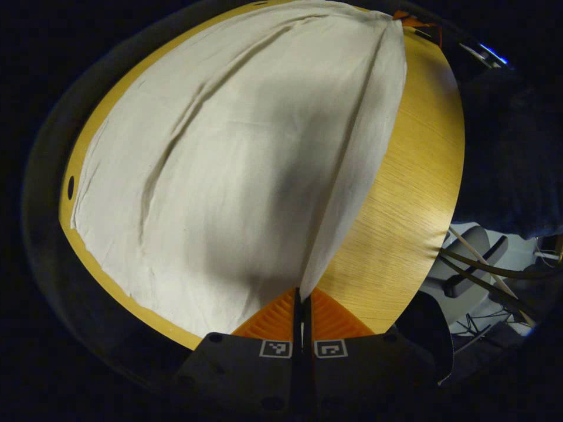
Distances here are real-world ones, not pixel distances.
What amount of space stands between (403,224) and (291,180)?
10.8 cm

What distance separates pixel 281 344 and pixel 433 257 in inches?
6.89

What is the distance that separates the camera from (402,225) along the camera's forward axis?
0.460 feet

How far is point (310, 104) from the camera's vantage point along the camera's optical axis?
0.131 meters

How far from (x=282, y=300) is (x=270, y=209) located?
3.03 inches

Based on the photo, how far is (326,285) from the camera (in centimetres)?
15.3

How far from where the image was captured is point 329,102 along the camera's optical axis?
129mm

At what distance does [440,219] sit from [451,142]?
0.312 ft

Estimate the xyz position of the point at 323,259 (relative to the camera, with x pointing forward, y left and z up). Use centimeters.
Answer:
(13.6, -3.2, -4.2)

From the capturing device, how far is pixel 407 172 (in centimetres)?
13.3

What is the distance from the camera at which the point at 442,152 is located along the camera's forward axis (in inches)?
4.92

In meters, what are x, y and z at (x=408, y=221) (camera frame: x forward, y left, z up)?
(0.139, -0.112, -0.010)

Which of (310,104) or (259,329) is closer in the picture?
(259,329)

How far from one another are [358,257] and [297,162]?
0.104m

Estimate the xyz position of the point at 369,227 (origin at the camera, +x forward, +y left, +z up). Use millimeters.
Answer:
(144, -73, -16)

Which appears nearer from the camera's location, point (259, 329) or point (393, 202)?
point (259, 329)

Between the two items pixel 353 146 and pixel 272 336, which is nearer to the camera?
pixel 272 336

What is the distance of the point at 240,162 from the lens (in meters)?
0.143

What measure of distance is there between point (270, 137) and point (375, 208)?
0.108m

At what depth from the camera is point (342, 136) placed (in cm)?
13.2

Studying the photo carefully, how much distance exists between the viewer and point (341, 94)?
0.125 m
